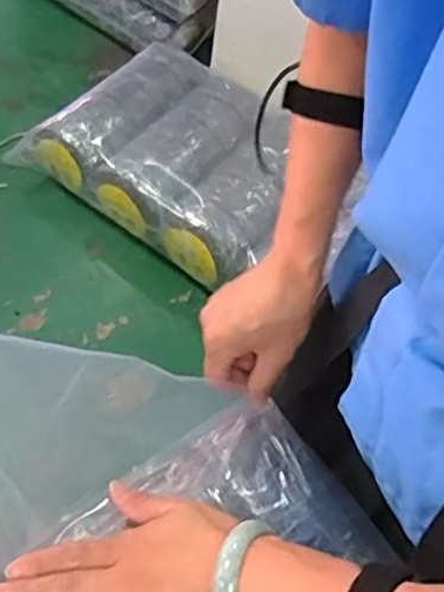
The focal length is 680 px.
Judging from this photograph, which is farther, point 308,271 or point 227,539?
point 308,271

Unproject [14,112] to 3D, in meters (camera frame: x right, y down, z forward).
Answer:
(-0.577, -0.511, 1.789)

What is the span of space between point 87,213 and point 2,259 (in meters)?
0.24

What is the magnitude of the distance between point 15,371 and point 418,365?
22.8 centimetres

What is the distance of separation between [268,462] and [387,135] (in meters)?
0.27

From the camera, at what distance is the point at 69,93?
6.178ft

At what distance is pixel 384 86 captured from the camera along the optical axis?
0.33 metres

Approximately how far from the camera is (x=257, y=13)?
1607mm

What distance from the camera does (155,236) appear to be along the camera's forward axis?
1509mm

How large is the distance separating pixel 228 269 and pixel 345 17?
1.05 m

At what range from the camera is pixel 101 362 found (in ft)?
1.48

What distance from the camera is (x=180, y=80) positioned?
1.67m

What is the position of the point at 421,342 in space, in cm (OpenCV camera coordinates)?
(10.2, 2.2, 36.8)

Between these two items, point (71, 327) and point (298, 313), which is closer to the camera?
point (298, 313)

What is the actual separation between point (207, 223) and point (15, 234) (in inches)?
19.90

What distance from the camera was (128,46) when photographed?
201.5cm

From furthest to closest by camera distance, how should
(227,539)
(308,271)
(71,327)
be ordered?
1. (71,327)
2. (308,271)
3. (227,539)

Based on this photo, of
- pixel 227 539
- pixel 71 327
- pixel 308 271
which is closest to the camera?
pixel 227 539

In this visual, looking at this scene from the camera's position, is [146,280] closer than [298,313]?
No

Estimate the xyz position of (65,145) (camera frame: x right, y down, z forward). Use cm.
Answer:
(-35.9, -34.6, 149.0)

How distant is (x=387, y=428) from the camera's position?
0.42 metres

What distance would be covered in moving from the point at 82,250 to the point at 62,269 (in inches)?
2.78

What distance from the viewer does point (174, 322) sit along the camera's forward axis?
1473mm
